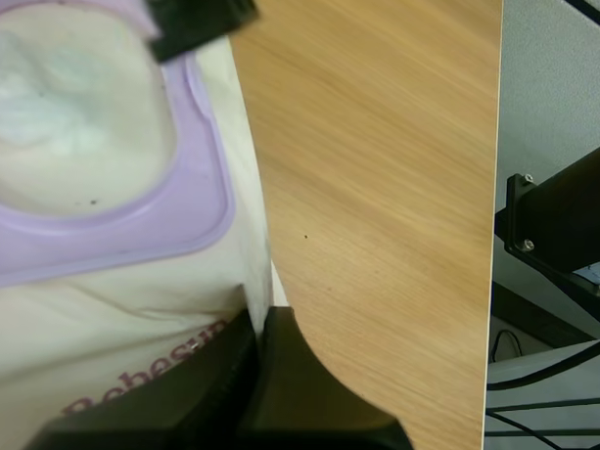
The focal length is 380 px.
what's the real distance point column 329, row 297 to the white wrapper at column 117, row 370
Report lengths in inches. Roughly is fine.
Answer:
About 4 in.
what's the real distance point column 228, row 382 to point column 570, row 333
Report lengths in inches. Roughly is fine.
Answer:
About 61 in.
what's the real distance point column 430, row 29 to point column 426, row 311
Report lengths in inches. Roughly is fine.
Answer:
About 12 in.
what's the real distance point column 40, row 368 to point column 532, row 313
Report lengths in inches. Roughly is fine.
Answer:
About 58 in.
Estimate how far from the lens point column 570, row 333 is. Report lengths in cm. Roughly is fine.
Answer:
About 127 cm.
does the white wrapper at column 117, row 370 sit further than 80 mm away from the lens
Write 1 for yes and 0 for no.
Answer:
1
